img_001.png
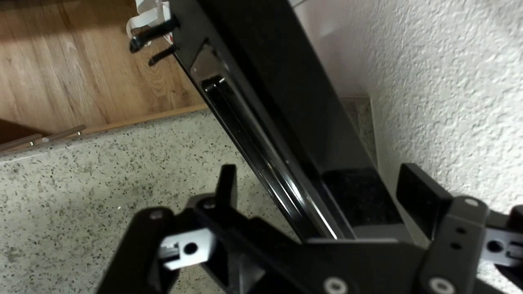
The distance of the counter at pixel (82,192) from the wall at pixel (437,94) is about 15.2 inches.
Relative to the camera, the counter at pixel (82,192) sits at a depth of 14.0 inches.
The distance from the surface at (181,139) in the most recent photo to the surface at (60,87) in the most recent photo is 38.3 inches.
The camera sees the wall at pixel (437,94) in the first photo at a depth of 9.4 inches.
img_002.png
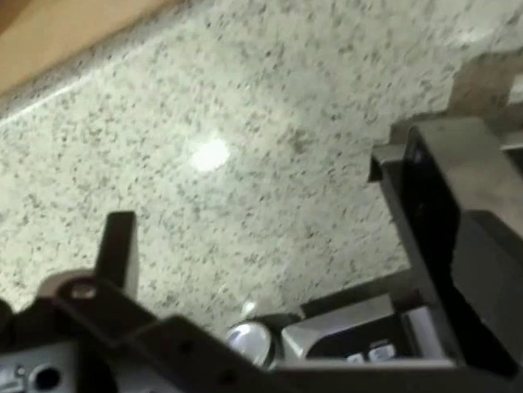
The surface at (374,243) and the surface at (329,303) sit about 2.8 inches from each other.
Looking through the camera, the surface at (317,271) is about 18.8 inches away.
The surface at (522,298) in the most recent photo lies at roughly 5.5 inches from the camera.
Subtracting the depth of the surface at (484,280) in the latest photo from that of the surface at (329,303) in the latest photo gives 13.6 inches.
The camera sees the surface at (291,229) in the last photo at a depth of 17.5 inches.
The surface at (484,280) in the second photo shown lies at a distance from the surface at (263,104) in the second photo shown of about 9.4 inches.
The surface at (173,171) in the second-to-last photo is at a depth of 15.0 inches.
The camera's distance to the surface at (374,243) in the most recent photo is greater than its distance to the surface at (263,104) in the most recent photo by 3.4 inches.
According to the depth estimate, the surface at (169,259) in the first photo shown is 4.3 inches from the camera.
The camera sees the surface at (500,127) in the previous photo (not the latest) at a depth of 7.8 inches.
